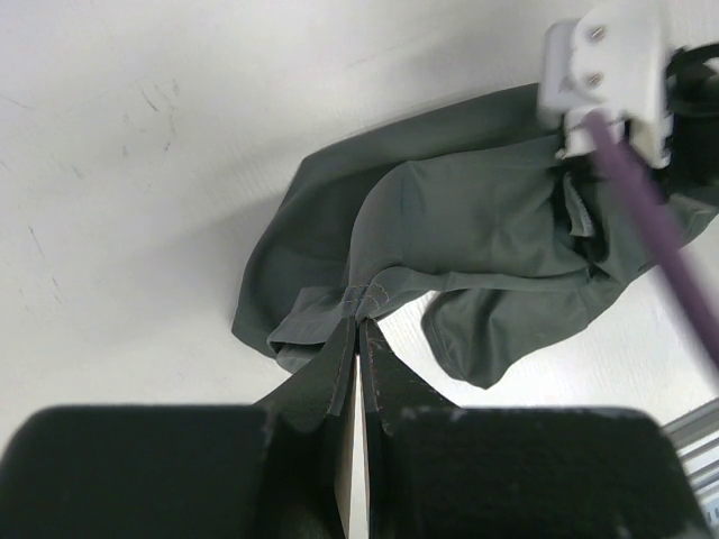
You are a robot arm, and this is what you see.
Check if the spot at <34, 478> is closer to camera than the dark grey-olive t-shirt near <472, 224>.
Yes.
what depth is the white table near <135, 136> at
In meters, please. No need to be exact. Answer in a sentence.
Seen from the camera, the white table near <135, 136> lies at a depth of 0.30 m.
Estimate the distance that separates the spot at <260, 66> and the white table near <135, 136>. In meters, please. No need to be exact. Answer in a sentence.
The distance separating the spot at <260, 66> and the white table near <135, 136> is roughly 0.10 m.
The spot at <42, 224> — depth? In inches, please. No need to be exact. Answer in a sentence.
The range from the camera to the spot at <42, 224> is 12 in.
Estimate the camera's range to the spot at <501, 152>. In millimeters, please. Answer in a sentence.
The range from the camera to the spot at <501, 152> is 341 mm.
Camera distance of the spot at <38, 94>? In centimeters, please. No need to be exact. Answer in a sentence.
The z-distance from the camera to the spot at <38, 94> is 29 cm.
